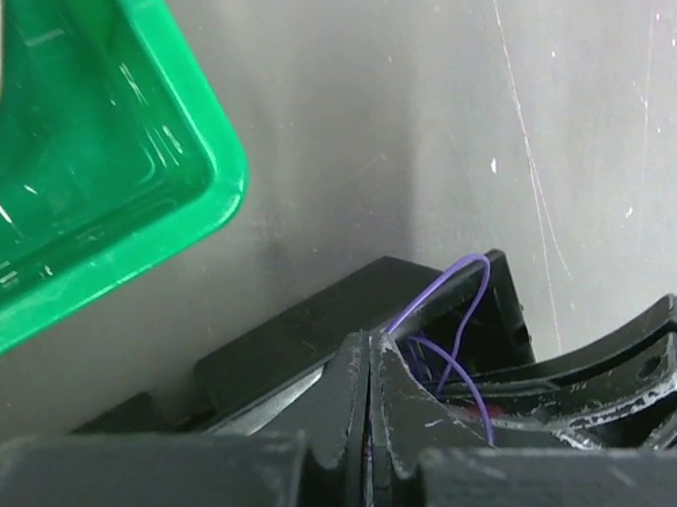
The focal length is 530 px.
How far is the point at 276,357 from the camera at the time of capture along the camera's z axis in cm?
19.0

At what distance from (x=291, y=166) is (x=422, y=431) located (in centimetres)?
17.0

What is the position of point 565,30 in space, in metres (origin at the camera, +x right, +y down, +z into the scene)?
(0.122, -0.120, 0.283)

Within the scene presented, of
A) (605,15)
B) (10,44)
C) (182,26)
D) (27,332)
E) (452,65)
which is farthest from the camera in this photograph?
(605,15)

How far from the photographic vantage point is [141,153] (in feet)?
0.674

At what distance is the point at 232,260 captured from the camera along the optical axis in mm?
227

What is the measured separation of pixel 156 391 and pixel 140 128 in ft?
0.345

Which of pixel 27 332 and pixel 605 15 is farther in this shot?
pixel 605 15

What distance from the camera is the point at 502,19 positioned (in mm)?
266

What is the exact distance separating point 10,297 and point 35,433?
0.085 metres

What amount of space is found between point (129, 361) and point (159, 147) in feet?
0.282

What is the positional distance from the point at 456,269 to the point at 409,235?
0.253 ft

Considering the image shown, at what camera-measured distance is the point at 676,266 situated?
0.350m

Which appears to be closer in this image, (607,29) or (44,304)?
(44,304)

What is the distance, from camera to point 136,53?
156 millimetres

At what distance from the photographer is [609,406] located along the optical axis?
13.6cm

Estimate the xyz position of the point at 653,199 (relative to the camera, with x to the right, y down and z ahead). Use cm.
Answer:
(20.3, -3.5, 33.0)

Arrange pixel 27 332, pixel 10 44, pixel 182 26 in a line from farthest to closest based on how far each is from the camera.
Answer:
pixel 182 26, pixel 10 44, pixel 27 332

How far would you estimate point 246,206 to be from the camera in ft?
0.742

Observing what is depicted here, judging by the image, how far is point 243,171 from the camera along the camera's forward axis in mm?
161

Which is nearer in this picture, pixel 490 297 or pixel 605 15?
pixel 490 297

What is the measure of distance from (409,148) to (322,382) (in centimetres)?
17.2

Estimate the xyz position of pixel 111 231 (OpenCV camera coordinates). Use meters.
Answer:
(-0.074, -0.007, 0.177)
